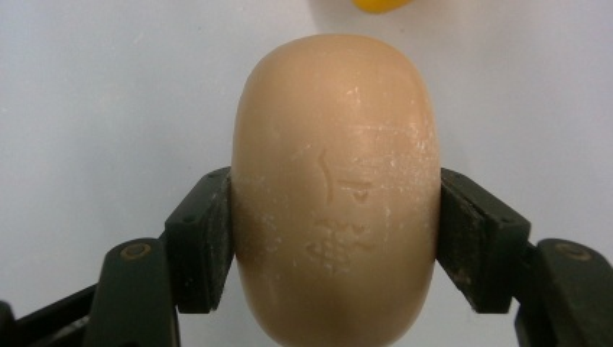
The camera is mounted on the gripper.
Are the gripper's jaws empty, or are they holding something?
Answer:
The jaws are holding something between them.
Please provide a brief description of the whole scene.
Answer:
A smooth, tan, oval object resembling a bar of soap, with characters pressed into its face, is gripped between two dark jaws. Behind it is a plain, pale surface. Part of a yellow object is visible at the top edge.
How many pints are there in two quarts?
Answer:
Four pints
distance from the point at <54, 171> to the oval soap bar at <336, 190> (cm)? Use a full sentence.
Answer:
The distance separating the point at <54, 171> and the oval soap bar at <336, 190> is roughly 15.4 centimetres.
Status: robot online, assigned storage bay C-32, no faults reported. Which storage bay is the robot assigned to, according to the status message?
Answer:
The robot is assigned to storage bay C-32.
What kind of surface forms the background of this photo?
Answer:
A plain, whitish surface
